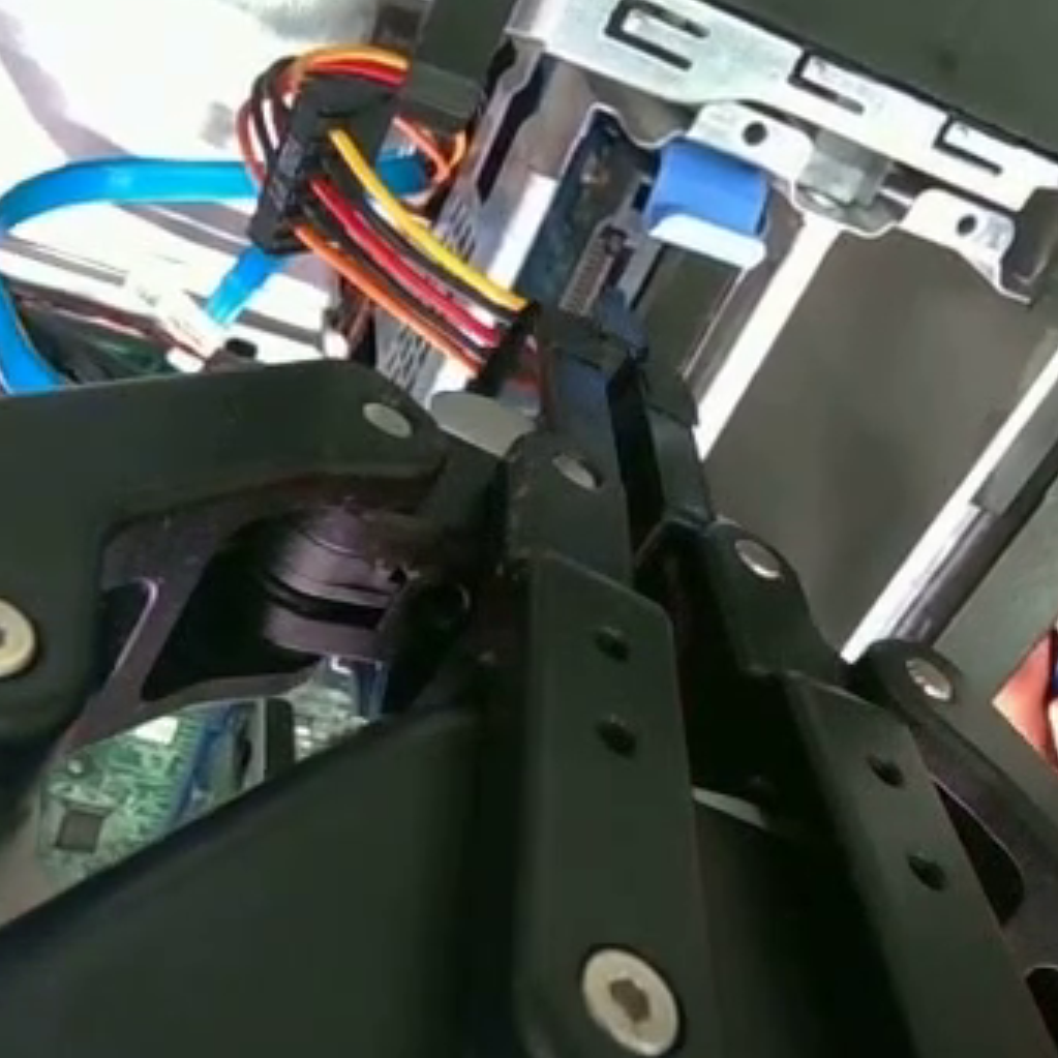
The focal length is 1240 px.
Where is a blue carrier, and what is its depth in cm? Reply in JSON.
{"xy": [696, 193], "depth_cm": 16.8}
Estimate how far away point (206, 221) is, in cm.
32.6
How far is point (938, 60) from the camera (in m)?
0.147
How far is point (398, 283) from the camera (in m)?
0.166
